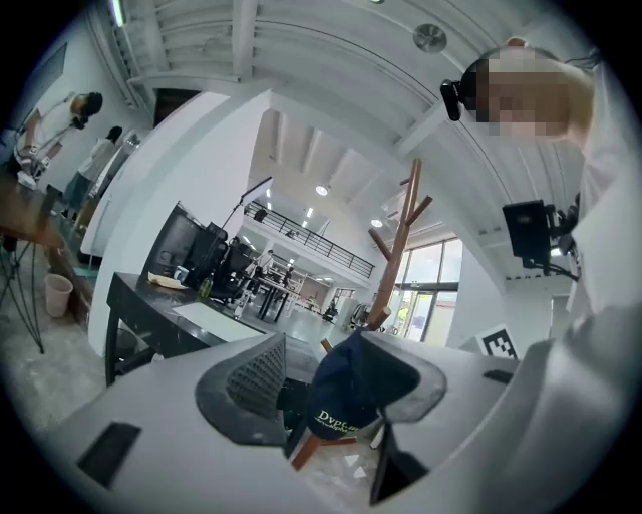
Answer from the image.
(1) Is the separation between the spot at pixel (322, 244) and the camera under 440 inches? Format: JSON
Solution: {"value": true}
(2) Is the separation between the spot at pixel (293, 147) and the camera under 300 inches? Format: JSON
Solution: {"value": true}
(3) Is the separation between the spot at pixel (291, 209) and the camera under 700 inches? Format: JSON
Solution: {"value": true}
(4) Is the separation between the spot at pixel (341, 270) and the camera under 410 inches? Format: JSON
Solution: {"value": true}
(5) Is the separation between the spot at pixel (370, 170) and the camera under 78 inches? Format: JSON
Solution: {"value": false}
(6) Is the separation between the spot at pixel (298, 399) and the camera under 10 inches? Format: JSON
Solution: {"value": false}
